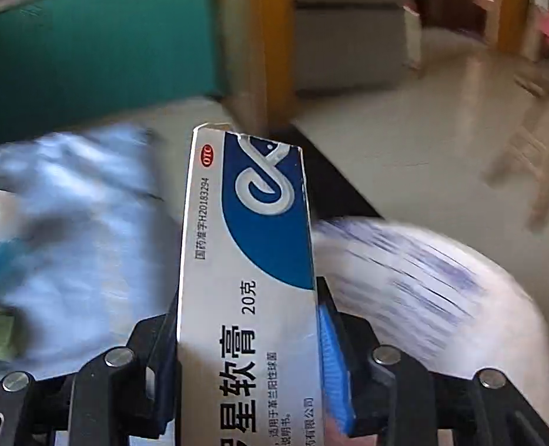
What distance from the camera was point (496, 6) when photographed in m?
2.886

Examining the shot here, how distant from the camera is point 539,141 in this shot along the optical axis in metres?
0.918

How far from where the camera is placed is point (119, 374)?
0.070 meters

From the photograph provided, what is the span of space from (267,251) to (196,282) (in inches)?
0.98

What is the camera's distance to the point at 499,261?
907 mm

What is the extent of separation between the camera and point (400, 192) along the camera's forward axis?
1.183m

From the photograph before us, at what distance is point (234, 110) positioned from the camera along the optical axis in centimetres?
163.9

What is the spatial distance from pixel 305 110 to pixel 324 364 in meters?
1.707

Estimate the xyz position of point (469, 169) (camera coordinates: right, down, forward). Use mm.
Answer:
(781, -199, 1282)

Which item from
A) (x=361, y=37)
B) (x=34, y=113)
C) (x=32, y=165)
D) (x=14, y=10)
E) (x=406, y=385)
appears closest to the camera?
(x=406, y=385)

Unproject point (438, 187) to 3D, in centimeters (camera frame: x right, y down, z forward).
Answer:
(58.4, -11.7, 119.4)

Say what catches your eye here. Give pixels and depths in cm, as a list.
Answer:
- ointment box (248, 334): 9.8 cm

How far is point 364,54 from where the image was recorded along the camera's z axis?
1759 mm

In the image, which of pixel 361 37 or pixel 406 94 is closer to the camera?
pixel 361 37

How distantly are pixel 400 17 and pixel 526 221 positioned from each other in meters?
1.311

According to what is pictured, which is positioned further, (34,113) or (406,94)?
(406,94)

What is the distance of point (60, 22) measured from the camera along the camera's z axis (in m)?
1.263

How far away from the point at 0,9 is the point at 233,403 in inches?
74.42
